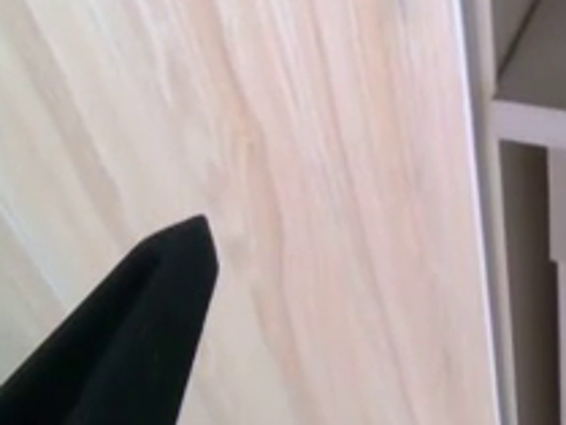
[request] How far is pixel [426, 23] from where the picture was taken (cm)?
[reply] 48.2 centimetres.
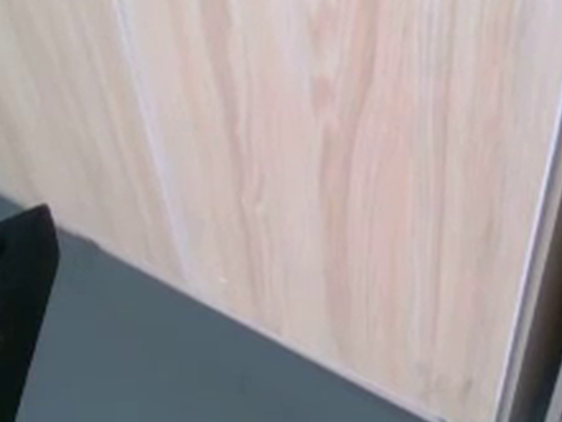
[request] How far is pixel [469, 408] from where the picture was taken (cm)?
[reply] 93.6 centimetres.
